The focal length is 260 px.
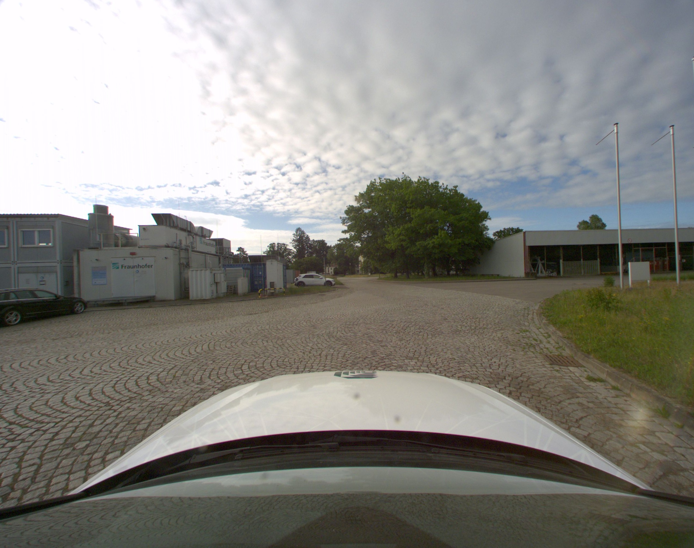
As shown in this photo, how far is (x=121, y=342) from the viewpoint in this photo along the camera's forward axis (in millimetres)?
6442

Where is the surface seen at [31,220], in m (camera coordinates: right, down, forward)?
(-20.06, -3.20, 16.26)

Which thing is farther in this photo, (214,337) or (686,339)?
(214,337)

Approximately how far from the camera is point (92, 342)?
690 centimetres

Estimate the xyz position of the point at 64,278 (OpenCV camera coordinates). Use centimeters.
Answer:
(-1841, 37, 1664)

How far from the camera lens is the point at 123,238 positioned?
18929 millimetres

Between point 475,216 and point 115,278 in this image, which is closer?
point 115,278

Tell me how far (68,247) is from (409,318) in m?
22.3

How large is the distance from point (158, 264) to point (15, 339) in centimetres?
989

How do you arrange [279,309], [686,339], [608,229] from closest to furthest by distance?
[686,339]
[279,309]
[608,229]

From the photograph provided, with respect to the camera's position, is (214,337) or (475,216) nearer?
(214,337)

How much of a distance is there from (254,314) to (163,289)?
9814mm

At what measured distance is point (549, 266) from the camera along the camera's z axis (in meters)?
34.1

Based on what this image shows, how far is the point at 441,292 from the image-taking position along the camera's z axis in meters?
17.1

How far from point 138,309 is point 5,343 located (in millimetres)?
6940

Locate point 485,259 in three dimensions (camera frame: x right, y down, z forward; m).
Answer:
(20.00, -1.94, 38.81)

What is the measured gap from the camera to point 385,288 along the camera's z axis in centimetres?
2437

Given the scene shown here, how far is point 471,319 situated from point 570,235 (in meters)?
33.2

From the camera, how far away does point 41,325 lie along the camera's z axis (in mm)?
10243

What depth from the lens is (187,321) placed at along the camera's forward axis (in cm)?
1038

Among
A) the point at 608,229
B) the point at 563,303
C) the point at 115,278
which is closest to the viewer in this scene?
the point at 563,303

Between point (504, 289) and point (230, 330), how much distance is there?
56.2 ft

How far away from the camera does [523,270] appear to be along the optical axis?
31.6 meters
